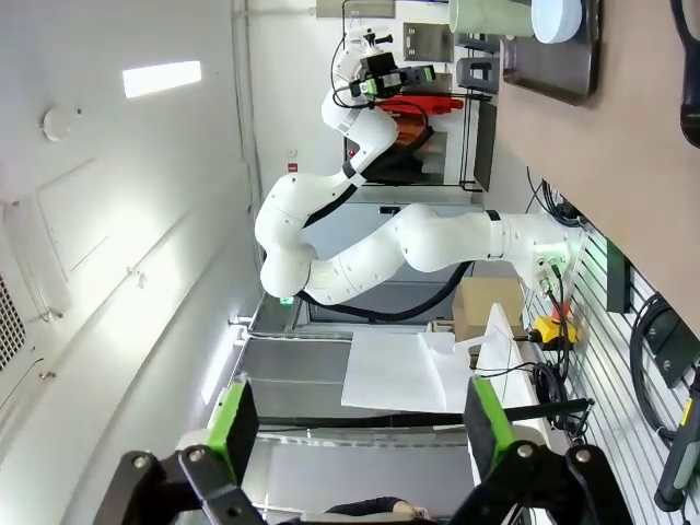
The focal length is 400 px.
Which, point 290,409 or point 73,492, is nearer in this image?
point 73,492

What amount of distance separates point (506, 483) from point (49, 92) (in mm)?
2018

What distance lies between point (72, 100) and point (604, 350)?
2221 millimetres

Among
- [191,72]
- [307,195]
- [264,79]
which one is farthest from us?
[264,79]

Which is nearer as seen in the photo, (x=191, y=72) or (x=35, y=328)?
(x=35, y=328)

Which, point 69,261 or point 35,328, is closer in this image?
point 35,328

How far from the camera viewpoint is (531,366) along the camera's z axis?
945 millimetres

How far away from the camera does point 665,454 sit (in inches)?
16.63

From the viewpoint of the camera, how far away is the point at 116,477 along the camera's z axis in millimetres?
81

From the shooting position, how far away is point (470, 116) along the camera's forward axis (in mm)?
3889

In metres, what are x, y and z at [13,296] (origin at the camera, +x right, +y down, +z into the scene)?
(-1.353, 0.101, 1.153)

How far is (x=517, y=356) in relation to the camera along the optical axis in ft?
3.236

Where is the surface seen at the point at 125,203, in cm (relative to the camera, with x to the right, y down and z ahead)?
(-131.2, -38.4, 198.4)

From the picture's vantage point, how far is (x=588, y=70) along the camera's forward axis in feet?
1.369

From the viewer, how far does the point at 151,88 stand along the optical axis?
2117 mm

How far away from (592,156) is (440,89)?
375.1 cm

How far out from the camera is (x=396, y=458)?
2.835m

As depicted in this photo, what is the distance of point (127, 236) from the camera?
2017 millimetres

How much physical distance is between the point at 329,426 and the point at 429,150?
3.950 m

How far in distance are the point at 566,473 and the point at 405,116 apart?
4.154 m

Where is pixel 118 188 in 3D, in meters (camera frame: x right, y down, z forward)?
(-1.322, -0.462, 1.918)

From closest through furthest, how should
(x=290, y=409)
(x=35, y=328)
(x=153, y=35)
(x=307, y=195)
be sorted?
(x=307, y=195) < (x=35, y=328) < (x=153, y=35) < (x=290, y=409)

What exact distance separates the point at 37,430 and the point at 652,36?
6.958ft
